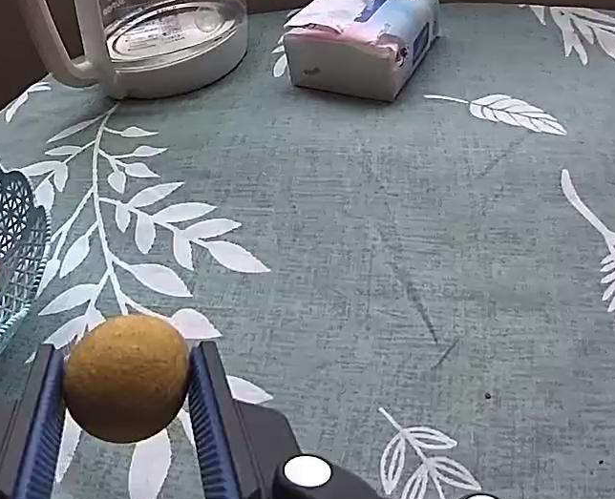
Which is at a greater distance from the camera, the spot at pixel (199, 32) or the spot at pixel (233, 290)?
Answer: The spot at pixel (199, 32) is the more distant one.
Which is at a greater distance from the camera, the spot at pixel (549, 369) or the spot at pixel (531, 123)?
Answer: The spot at pixel (531, 123) is the more distant one.
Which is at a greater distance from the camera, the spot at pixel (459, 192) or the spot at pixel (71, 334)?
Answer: The spot at pixel (459, 192) is the more distant one.
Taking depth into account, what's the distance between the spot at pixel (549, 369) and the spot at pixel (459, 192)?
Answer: About 12.7 cm, straight-line.
